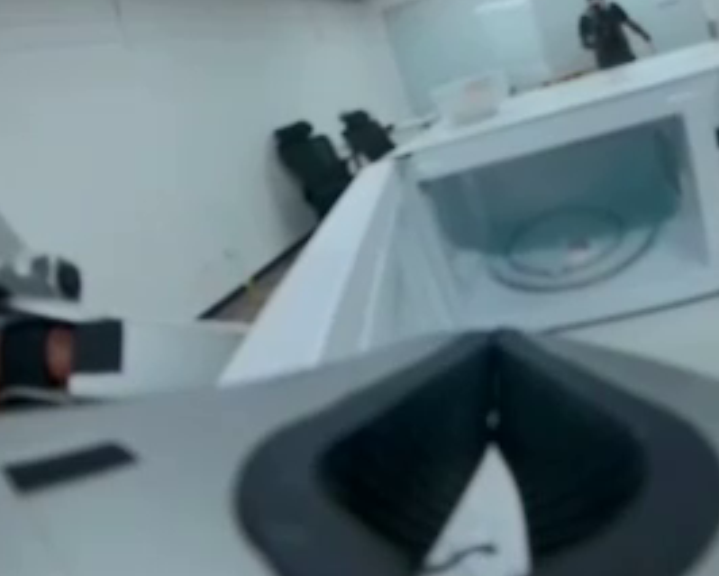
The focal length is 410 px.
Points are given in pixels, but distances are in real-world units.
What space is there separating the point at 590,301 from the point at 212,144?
136.32 inches

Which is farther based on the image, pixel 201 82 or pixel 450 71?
pixel 450 71

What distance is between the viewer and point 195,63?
313.7 centimetres

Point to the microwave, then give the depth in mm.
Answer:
(620, 185), 507 mm

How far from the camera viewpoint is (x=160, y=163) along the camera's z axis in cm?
300.5

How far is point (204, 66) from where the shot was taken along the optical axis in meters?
3.196

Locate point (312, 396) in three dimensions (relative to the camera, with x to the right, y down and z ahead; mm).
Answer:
(-9, 19, 79)

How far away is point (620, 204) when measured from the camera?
0.514 metres

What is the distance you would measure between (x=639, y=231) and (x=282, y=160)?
3.368 m

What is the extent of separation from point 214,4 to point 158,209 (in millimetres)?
1919

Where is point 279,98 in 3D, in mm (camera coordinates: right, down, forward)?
(-874, -1789, 3844)

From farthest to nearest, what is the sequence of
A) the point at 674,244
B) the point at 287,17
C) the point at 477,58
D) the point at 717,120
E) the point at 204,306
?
the point at 477,58, the point at 287,17, the point at 204,306, the point at 674,244, the point at 717,120

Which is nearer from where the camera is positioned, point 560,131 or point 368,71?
point 560,131

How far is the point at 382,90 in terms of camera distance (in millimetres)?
5120

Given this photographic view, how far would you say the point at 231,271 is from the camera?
3483 millimetres

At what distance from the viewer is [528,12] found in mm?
3908

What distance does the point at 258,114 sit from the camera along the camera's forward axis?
143.87 inches

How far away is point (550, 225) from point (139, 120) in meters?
3.173
